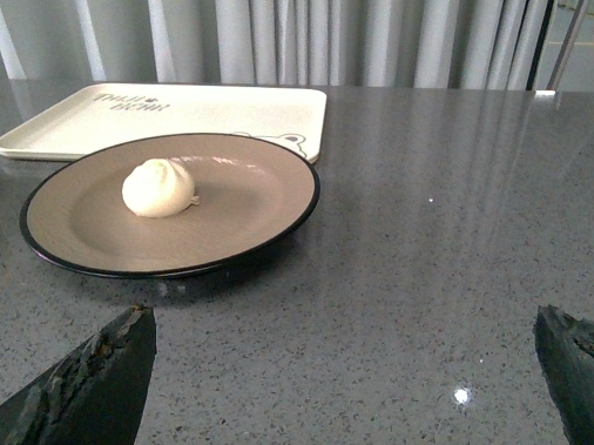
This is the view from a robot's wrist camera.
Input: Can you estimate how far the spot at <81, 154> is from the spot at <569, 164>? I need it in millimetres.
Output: I get 548 millimetres.
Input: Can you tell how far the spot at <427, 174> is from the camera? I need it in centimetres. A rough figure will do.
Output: Around 50 centimetres.
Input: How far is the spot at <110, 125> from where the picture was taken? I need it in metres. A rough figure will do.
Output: Its depth is about 0.62 metres.
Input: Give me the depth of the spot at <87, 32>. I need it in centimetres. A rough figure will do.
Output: The camera is 77 centimetres from the spot at <87, 32>.
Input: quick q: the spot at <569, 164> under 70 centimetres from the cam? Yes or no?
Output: Yes.
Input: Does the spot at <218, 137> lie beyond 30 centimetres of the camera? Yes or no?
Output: Yes.
